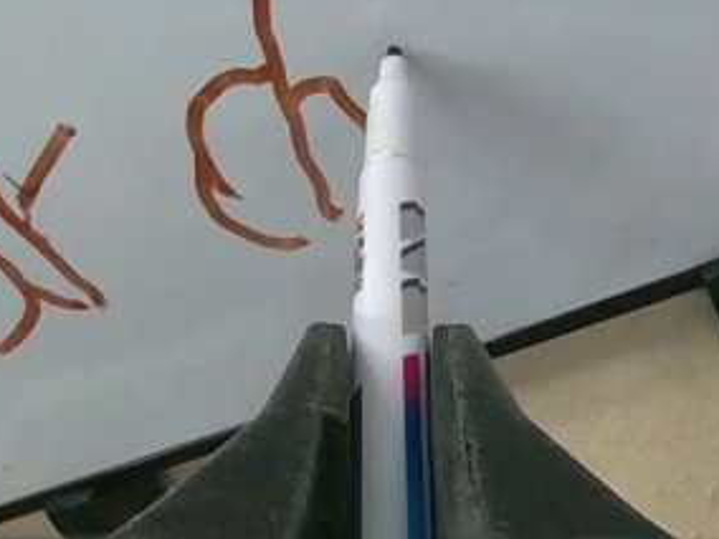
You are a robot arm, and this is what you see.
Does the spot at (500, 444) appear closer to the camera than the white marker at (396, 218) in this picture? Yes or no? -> yes
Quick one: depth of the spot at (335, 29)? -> 7.4 inches
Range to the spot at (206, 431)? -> 10.2 inches
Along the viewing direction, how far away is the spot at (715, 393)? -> 10.0 inches
